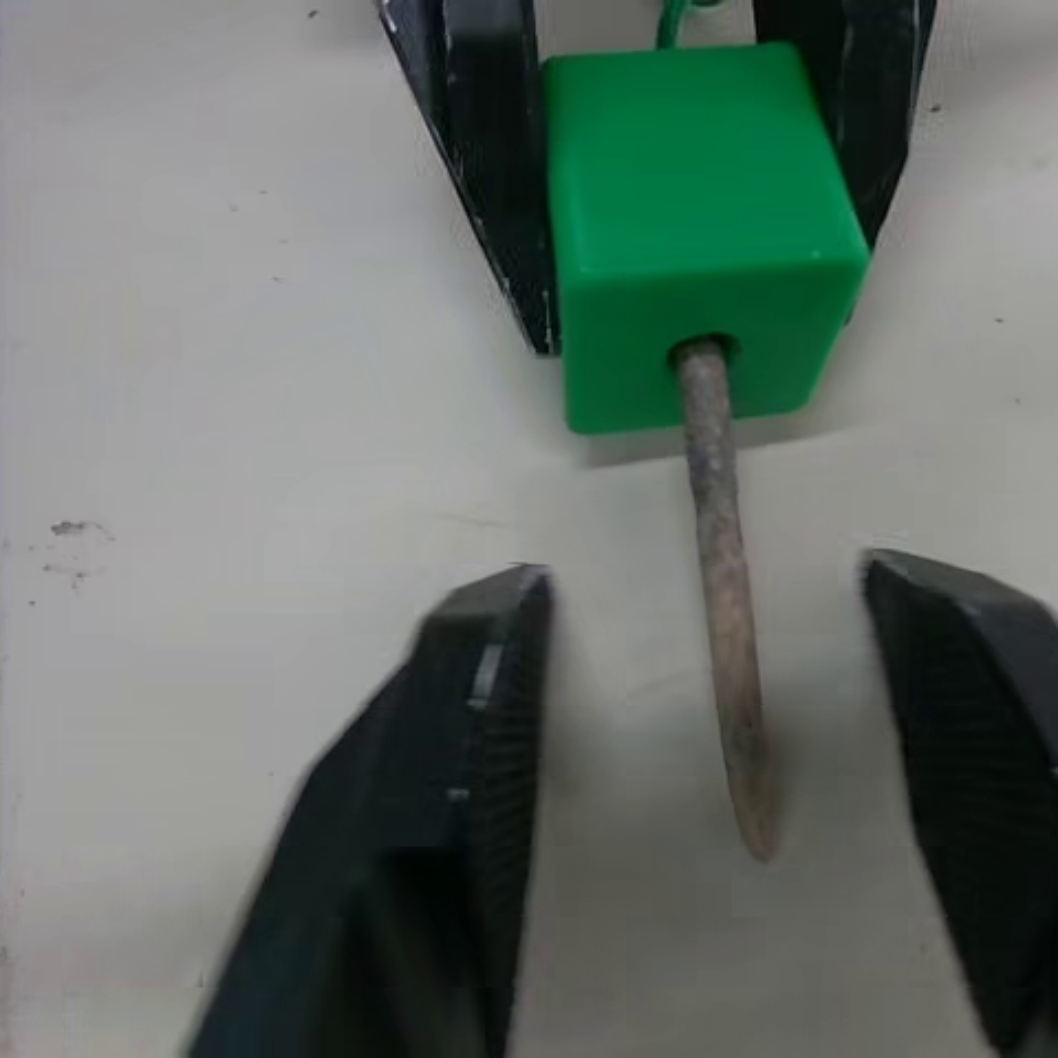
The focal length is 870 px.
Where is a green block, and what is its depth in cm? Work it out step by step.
Location: (697, 188)
Endpoints: (555, 246), (856, 223)
Size in pixels = √((856 − 555)² + (246 − 223)²) = 302 px
Actual size ≈ 3.0 cm
Distance from the camera = focal length × actual size / size in pixels = 870 × 3.0 / 302 = 8.6 cm
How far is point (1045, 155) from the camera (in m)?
0.123
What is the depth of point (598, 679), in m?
0.097
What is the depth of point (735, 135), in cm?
8.9
